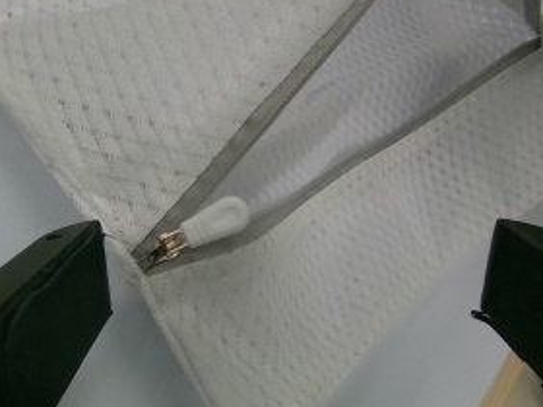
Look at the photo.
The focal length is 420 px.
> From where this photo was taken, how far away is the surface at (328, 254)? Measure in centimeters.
The camera is 19 cm from the surface at (328, 254).
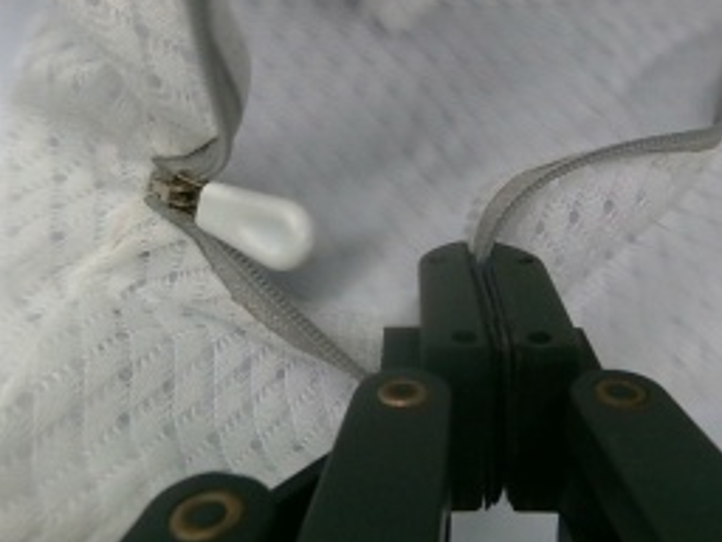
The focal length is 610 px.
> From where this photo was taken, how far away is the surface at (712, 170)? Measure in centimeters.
The camera is 15 cm from the surface at (712, 170).
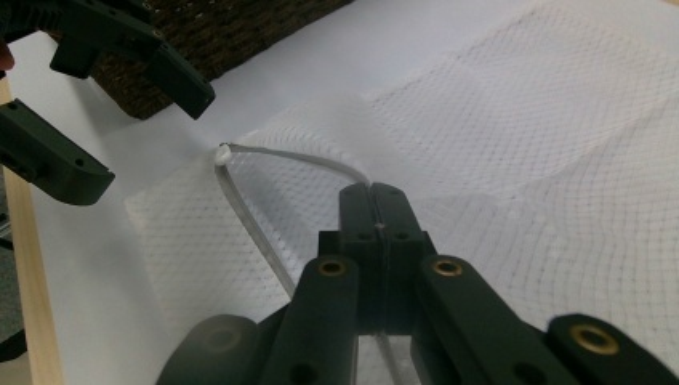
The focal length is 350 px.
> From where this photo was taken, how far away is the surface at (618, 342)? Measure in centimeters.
The camera is 5 cm from the surface at (618, 342).
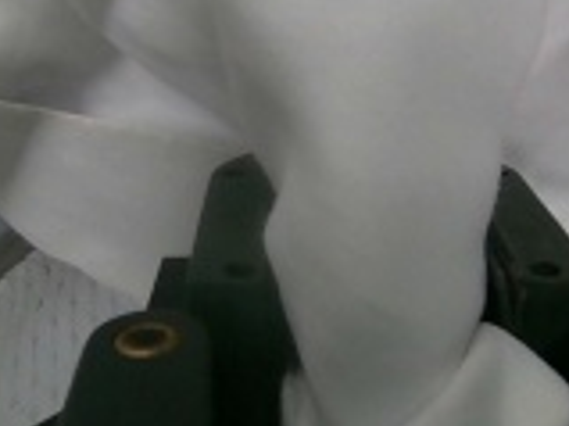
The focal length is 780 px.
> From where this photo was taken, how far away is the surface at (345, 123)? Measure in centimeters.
The camera is 6 cm from the surface at (345, 123).
